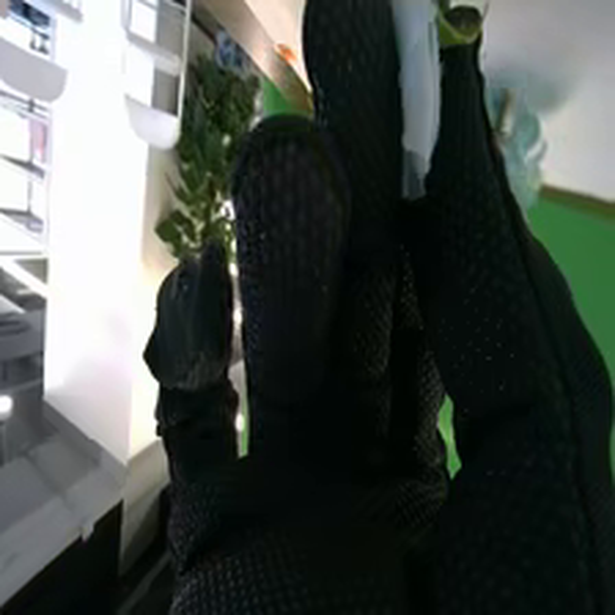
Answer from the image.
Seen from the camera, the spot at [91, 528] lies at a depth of 2.64 m.
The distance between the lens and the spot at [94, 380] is 2.89 m.
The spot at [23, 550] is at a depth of 2.36 m.
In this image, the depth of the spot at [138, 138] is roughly 2.52 m.
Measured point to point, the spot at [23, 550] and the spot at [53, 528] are 0.18 m apart.
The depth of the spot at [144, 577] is 2.78 m.
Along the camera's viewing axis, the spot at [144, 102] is 2.55 m out.
